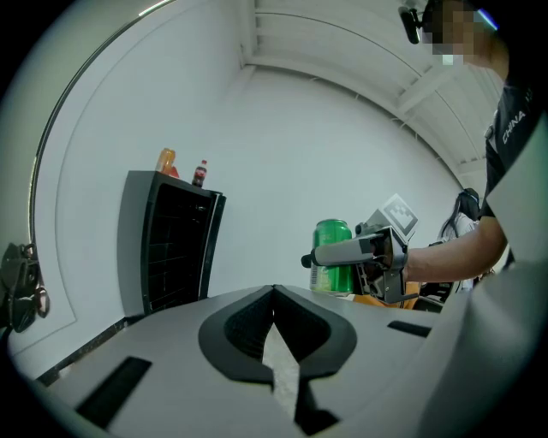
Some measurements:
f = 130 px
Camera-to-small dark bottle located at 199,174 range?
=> It's roughly 62.4 centimeters from the lens.
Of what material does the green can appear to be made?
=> Apparently metal.
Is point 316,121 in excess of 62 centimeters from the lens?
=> yes
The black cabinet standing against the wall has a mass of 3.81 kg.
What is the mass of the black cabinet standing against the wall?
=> The mass of the black cabinet is 3.81 kg.
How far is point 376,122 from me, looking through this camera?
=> Approximately 104.9 centimeters.
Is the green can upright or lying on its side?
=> It is upright.
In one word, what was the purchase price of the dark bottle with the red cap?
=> Unknown
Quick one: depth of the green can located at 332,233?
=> About 18.7 centimeters from the camera.
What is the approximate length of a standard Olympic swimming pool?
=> Approximately 50 metres.
